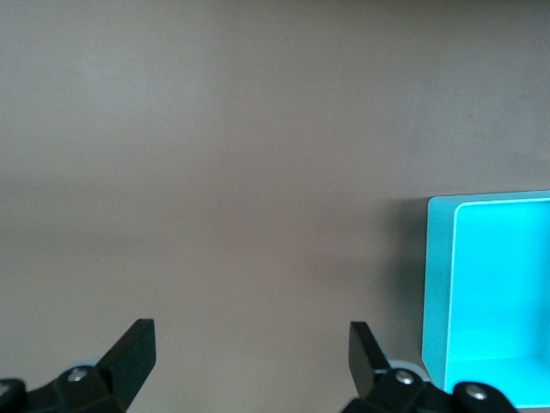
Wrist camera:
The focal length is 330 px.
Query: Approach-axis distance from fingertips to the box at pixel (441,284), please. Answer in a sentence.
Result: The axial distance from the jaws to the box at pixel (441,284) is 32.6 cm.
